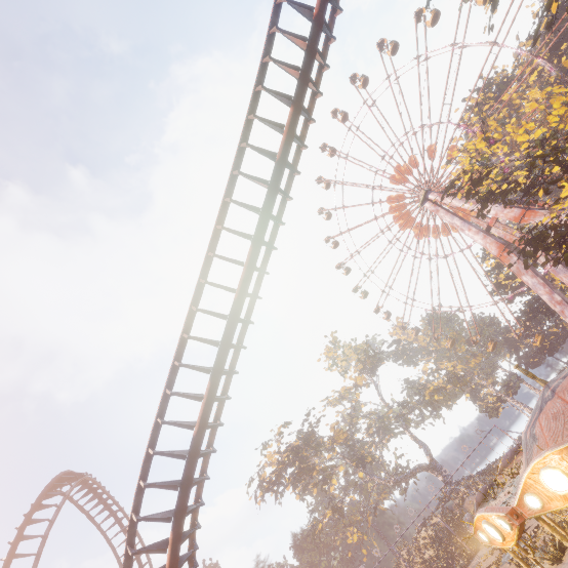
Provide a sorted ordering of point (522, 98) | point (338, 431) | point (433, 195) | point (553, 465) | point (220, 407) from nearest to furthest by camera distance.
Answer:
point (553, 465) → point (220, 407) → point (433, 195) → point (338, 431) → point (522, 98)

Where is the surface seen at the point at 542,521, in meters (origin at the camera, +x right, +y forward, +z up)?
(4.40, 5.59, -4.05)

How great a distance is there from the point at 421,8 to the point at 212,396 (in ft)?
170

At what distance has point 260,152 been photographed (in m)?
10.5

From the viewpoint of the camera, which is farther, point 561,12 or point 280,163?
point 561,12

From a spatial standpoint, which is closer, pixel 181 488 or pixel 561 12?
pixel 181 488

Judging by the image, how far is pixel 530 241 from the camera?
953 inches

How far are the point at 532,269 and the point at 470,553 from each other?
32.1 metres

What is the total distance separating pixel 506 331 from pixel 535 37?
60.9m

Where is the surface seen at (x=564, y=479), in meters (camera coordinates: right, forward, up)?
(4.33, 5.12, -3.03)

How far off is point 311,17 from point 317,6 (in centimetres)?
41

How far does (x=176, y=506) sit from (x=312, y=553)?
2928 inches

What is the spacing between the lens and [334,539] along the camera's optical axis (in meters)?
65.3

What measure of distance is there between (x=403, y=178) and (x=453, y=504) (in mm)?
46028

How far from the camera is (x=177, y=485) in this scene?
9.78m

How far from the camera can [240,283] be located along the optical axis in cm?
1040

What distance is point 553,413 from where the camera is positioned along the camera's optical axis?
7166 mm

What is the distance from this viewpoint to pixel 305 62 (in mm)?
10342

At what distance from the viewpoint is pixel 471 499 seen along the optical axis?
4224 cm

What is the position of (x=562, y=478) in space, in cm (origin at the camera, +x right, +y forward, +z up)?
(431, 513, -303)

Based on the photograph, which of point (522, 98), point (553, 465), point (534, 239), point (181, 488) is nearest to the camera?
point (553, 465)

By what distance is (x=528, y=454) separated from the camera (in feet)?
25.0

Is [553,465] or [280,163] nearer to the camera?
[553,465]
